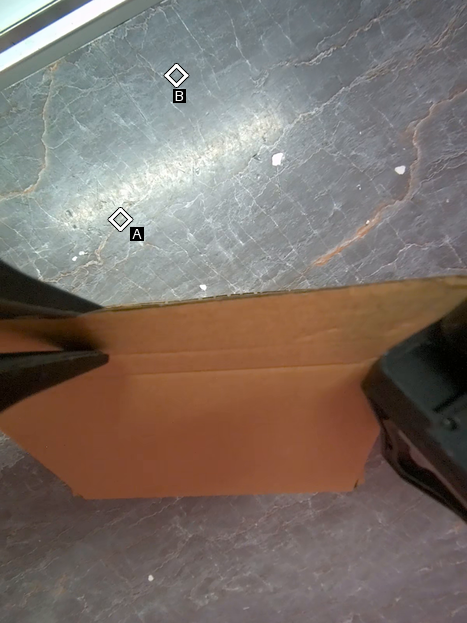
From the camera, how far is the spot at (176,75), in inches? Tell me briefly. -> The spot at (176,75) is at a depth of 7.4 inches.
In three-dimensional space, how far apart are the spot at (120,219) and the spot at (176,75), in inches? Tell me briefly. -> The estimated distance from the spot at (176,75) to the spot at (120,219) is 3.9 inches.
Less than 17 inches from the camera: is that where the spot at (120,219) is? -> Yes.
